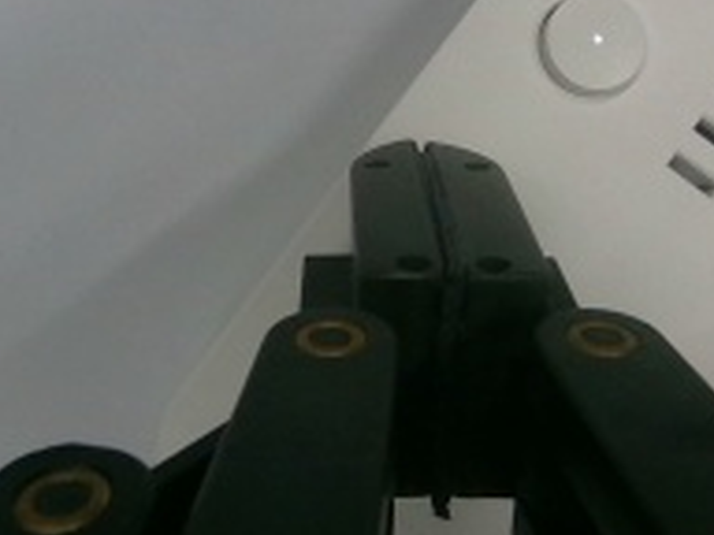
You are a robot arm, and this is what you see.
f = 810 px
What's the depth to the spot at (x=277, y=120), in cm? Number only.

14.3

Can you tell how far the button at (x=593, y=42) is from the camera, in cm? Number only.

11.4

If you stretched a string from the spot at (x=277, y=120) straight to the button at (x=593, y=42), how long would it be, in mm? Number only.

56

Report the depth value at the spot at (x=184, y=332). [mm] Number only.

141

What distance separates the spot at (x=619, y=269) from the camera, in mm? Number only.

114

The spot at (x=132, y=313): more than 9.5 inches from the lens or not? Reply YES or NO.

NO

